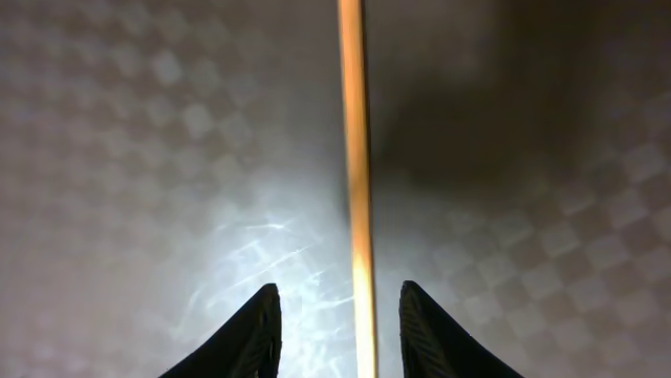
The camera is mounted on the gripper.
what's the real distance point (245, 275) to point (611, 24)
Measure in inches. Leave out the unit.

6.5

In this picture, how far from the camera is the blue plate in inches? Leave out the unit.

No blue plate in this image

Find the distance between the chopstick and the camera. Measure in inches. Leave out the unit.

5.3

